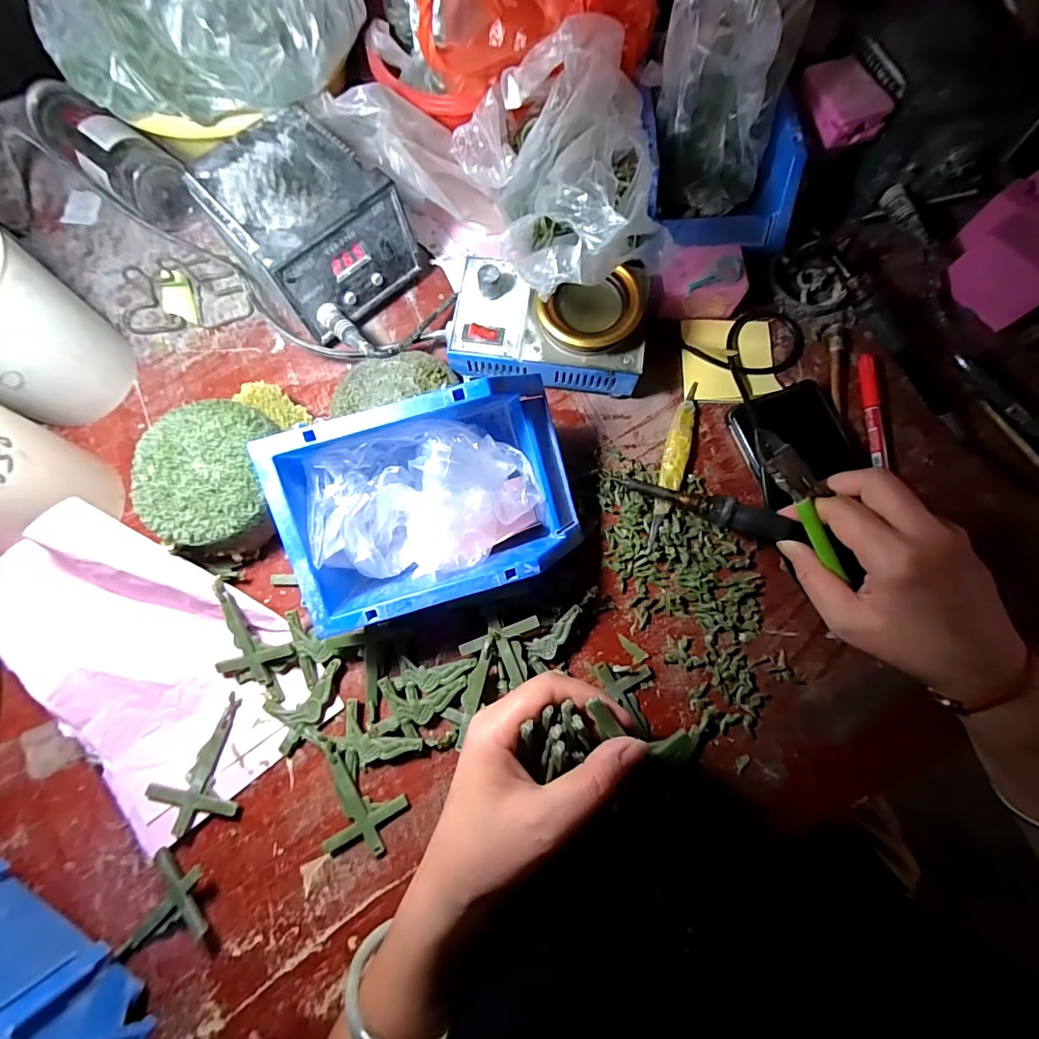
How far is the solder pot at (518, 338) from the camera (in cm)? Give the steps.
Edge pixels: (447, 326), (644, 352)
True span ≈ 16.0 cm
Span in pixels = √((644 - 447)² + (352 - 326)²) = 199 px
Focal length ≈ 470 px
Distance from the camera = focal length × true span / span in pixels = 470 × 16.0 / 199 = 37.8 cm
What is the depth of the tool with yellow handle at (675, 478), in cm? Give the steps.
Edge pixels: (696, 383), (649, 551)
True span ≈ 13.9 cm
Span in pixels = √((696 - 649)² + (551 - 383)²) = 174 px
Distance from the camera = focal length × true span / span in pixels = 470 × 13.9 / 174 = 37.5 cm
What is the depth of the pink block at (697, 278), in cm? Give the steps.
Edge pixels: (657, 282), (749, 282)
True span ≈ 7.7 cm
Span in pixels = 749 - 657 = 92 px
Distance from the camera = focal length × true span / span in pixels = 470 × 7.7 / 92 = 39.3 cm
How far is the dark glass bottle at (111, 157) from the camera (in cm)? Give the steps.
Edge pixels: (25, 95), (195, 213)
True span ≈ 18.9 cm
Span in pixels = √((195 - 25)² + (213 - 95)²) = 207 px
Distance from the camera = focal length × true span / span in pixels = 470 × 18.9 / 207 = 42.9 cm
